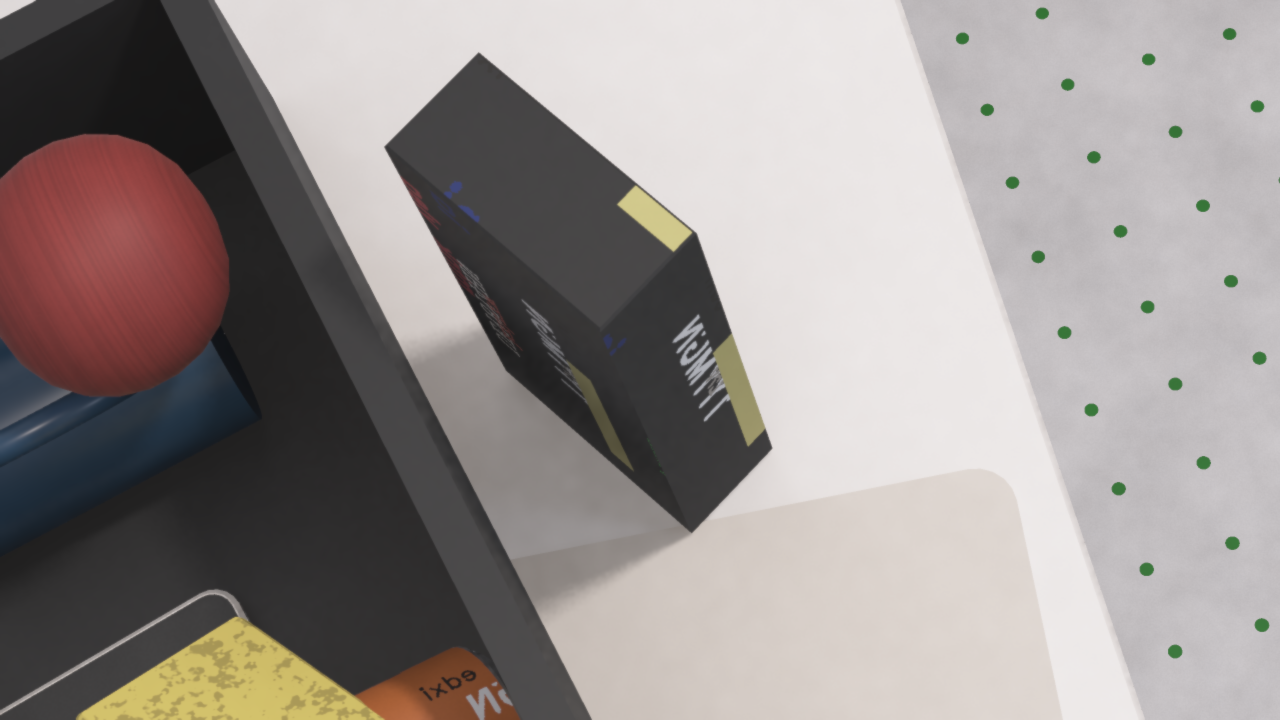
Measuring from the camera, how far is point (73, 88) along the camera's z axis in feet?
3.361

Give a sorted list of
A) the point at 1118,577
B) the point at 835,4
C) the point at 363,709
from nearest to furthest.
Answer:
the point at 363,709 < the point at 835,4 < the point at 1118,577

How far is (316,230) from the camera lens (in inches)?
37.63

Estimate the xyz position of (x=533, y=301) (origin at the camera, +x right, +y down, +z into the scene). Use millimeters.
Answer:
(-30, -16, 912)

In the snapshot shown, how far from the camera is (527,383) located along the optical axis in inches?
41.19

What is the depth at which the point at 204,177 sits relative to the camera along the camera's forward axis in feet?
3.609

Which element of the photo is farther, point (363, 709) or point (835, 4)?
point (835, 4)

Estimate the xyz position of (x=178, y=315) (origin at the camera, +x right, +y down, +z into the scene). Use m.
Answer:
(-0.132, -0.013, 0.940)

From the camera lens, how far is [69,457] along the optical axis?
1.013m

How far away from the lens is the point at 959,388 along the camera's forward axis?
1.037 meters

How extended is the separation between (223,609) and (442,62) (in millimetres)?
203

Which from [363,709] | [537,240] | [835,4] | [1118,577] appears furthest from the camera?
[1118,577]

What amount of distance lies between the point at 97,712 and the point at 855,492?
247mm

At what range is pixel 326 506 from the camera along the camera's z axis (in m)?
1.051

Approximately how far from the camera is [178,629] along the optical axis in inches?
40.76

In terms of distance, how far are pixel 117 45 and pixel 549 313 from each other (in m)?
0.193

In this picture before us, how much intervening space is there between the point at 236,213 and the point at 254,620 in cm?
14.2

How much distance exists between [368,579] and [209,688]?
0.335 feet

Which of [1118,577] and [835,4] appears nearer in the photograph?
[835,4]

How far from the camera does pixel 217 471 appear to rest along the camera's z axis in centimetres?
106.1

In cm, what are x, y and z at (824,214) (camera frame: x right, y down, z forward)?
(6.0, -4.7, 106.5)

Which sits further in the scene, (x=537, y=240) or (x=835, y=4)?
(x=835, y=4)

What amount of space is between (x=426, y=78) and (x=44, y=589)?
0.212m
